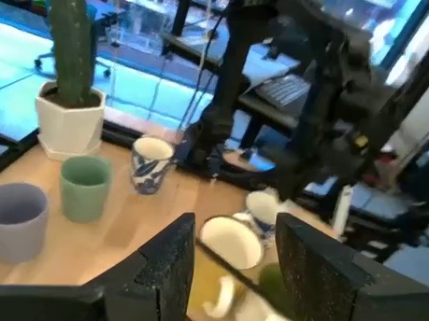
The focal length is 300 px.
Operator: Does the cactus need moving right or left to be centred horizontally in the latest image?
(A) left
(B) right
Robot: (B) right
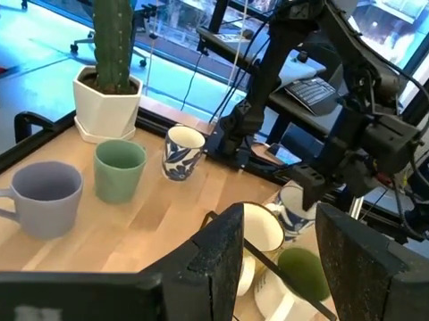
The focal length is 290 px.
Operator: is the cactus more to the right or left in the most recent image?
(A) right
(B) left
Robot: (B) left
